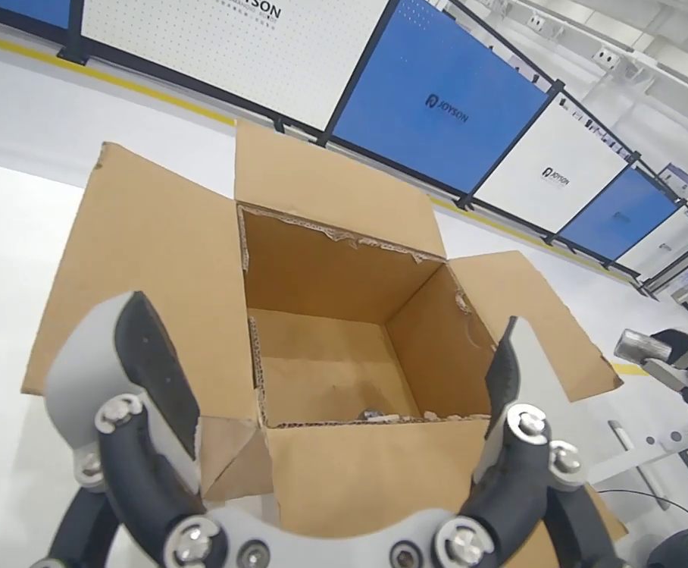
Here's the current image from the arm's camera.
Camera-to-surface at [252, 85] range? I need it in cm. Answer in a sentence.

I'd estimate 218 cm.

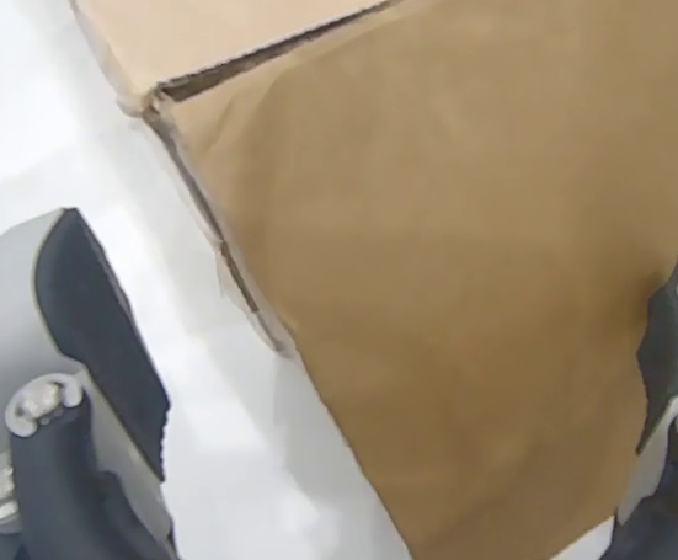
Camera-to-surface at [628, 314] range? I need it in cm. Answer in a sentence.

I'd estimate 12 cm.

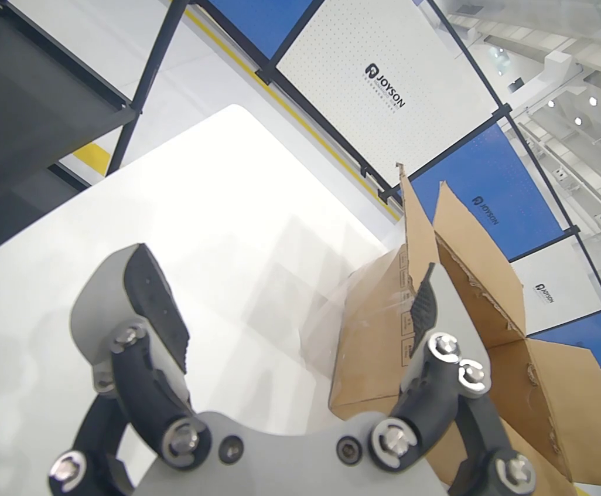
Camera-to-surface at [358, 204] range? I need it in cm. Answer in a sentence.

I'd estimate 221 cm.

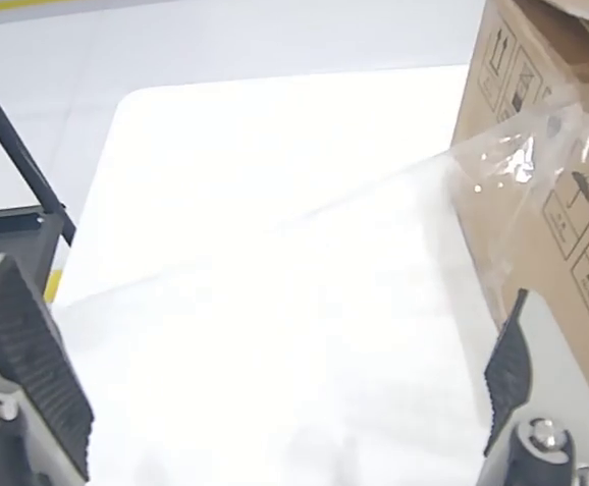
Camera-to-surface at [169, 146] range? I need it in cm. Answer in a sentence.

I'd estimate 47 cm.

